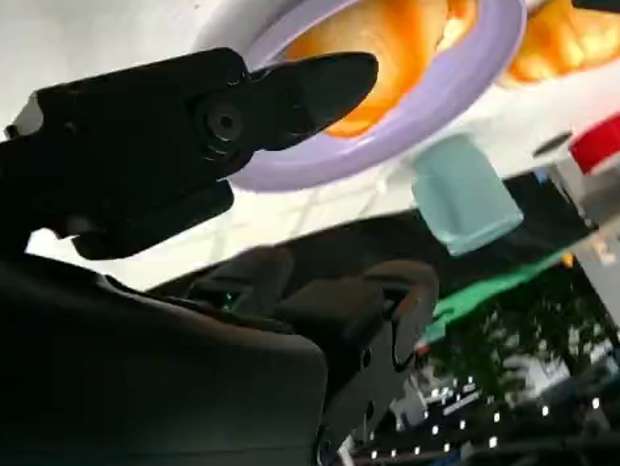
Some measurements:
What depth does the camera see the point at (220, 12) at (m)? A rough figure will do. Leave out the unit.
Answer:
0.22
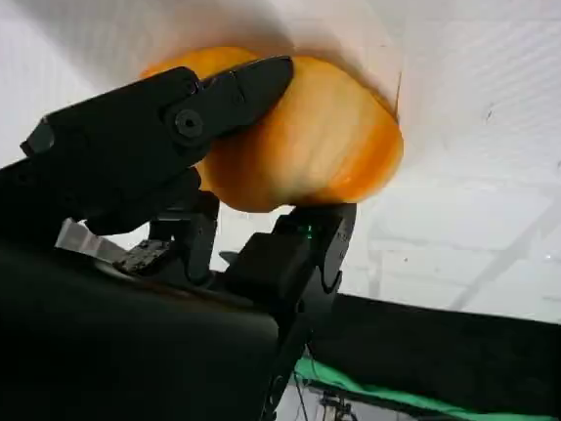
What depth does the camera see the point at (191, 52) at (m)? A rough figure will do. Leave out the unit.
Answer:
0.14
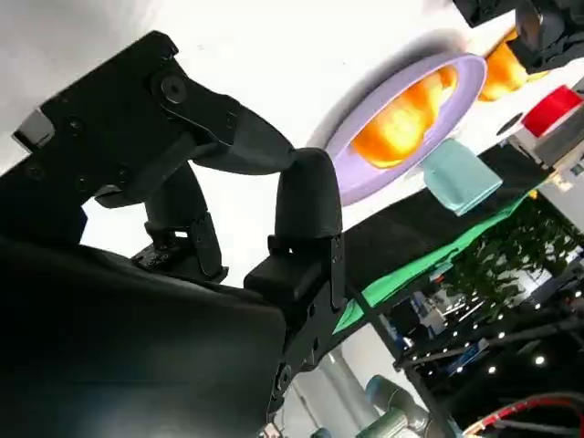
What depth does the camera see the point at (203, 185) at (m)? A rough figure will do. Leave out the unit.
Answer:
0.27
